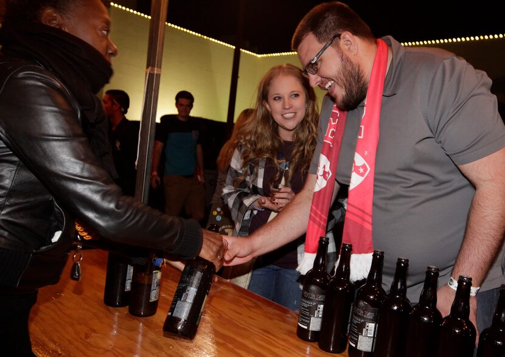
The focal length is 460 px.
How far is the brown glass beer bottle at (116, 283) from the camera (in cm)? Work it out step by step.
Edges: (121, 255), (115, 307)
Real size: about 17.9 cm
Size in the image = sqrt((121 - 115)^2 + (307 - 255)^2) = 52 px
Depth = focal length * real size / size in the image = 460 * 17.9 / 52 = 158.3 cm
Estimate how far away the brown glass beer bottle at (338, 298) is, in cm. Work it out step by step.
Edges: (347, 243), (330, 353)
Real size: about 32.5 cm
Size in the image = sqrt((347 - 330)^2 + (353 - 243)^2) = 111 px
Depth = focal length * real size / size in the image = 460 * 32.5 / 111 = 134.7 cm
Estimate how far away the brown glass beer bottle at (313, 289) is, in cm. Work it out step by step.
Edges: (324, 237), (305, 341)
Real size: about 31.9 cm
Size in the image = sqrt((324 - 305)^2 + (341 - 237)^2) = 106 px
Depth = focal length * real size / size in the image = 460 * 31.9 / 106 = 138.4 cm
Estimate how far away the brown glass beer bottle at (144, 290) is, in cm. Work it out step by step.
Edges: (153, 256), (144, 317)
Real size: about 20.3 cm
Size in the image = sqrt((153 - 144)^2 + (317 - 256)^2) = 62 px
Depth = focal length * real size / size in the image = 460 * 20.3 / 62 = 150.6 cm
